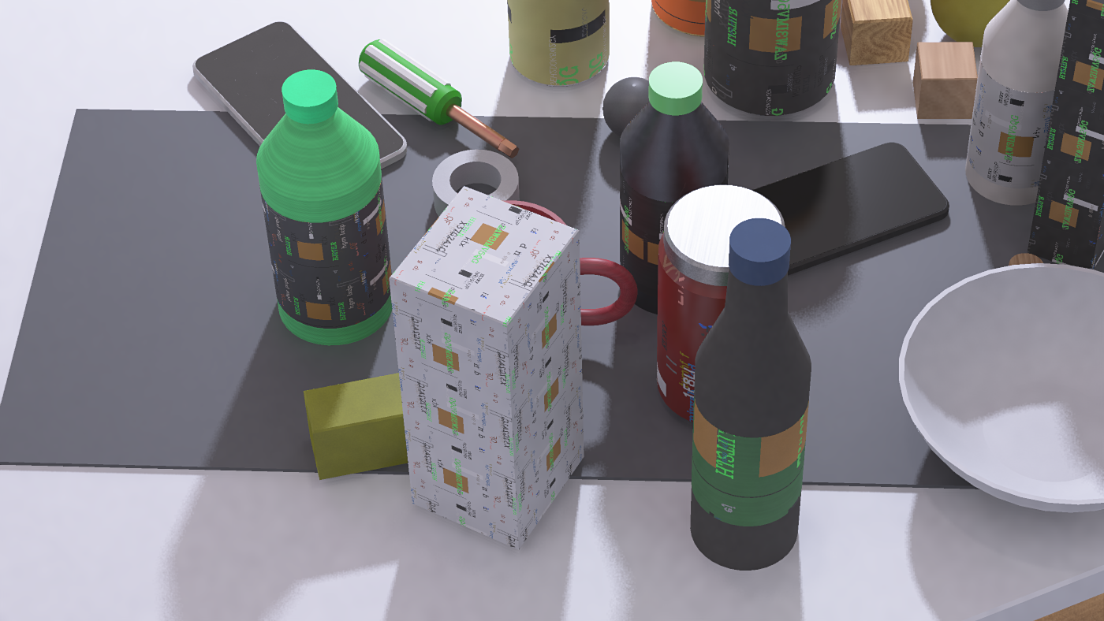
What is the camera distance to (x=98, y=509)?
4.664ft

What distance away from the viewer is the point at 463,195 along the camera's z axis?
4.314 feet

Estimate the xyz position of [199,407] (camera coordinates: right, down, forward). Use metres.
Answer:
(-0.205, 0.057, 1.467)

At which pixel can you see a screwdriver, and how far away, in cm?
(423, 91), 160.8 cm

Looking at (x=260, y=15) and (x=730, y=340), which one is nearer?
(x=730, y=340)

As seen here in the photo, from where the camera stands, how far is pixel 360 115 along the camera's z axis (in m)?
1.62

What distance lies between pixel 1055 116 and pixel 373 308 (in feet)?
1.35

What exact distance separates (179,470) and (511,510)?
0.20 meters

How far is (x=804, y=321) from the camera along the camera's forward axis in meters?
1.50

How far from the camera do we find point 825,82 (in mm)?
1613

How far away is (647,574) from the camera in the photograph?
1383 mm

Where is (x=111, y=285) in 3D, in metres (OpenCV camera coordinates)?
(-0.268, -0.015, 1.534)

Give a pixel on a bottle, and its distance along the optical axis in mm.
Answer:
(665, 167), 1421 mm

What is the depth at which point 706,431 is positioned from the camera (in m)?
1.31

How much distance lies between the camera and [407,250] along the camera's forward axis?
5.079ft

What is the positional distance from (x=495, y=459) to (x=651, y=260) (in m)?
0.19

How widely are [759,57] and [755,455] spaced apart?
35.7 centimetres

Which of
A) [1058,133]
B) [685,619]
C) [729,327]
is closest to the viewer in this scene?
[729,327]

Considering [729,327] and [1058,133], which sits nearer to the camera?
[729,327]
